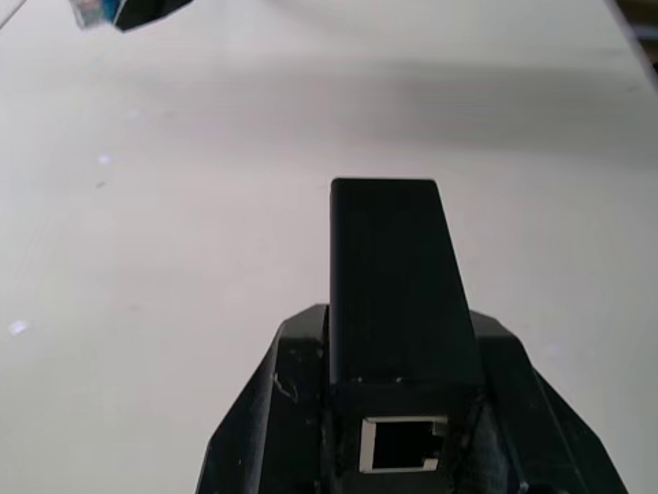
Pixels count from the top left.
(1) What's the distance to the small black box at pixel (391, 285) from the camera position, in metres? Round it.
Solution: 0.08
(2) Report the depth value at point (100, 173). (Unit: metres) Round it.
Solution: 0.25
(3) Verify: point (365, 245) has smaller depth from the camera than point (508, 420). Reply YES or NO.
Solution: NO
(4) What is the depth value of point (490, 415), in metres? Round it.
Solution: 0.06
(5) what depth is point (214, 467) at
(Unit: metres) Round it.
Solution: 0.06
